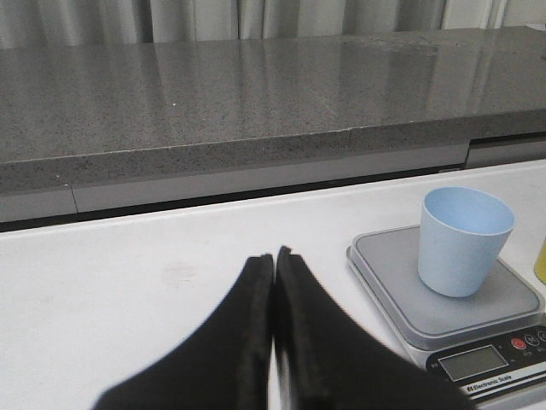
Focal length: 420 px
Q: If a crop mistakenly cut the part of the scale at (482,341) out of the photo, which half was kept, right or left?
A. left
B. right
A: A. left
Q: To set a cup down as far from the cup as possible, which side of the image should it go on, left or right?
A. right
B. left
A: B. left
